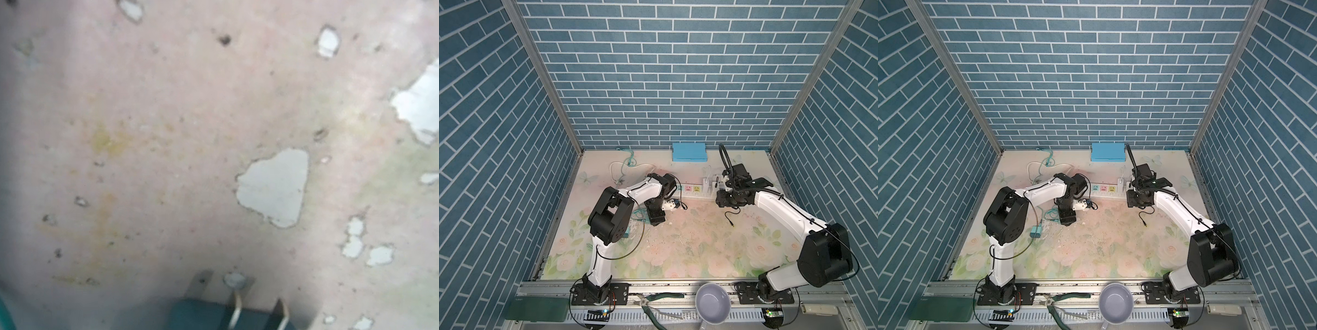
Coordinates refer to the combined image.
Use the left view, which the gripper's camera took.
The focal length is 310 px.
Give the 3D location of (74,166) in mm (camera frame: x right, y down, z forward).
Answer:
(-32, 1, 67)

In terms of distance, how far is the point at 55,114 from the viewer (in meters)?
0.061

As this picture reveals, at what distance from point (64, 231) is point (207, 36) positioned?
0.183 feet

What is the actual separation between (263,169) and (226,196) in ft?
0.034

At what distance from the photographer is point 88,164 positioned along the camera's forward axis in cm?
6.7

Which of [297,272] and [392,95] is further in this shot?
[297,272]

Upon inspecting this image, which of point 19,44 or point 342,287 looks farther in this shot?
point 342,287

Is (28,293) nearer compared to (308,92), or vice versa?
(308,92)

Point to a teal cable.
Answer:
(0, 310)

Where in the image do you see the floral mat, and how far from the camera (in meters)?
(253, 71), 0.058 meters

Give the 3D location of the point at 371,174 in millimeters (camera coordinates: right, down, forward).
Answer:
(33, 2, 71)

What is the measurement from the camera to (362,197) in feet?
0.242

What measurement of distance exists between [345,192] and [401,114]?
19 mm

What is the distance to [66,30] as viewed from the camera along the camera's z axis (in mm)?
54

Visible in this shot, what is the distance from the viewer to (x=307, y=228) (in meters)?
0.078

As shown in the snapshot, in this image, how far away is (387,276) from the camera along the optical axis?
88 mm

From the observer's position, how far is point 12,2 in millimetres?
51

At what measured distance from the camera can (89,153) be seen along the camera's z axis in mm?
65
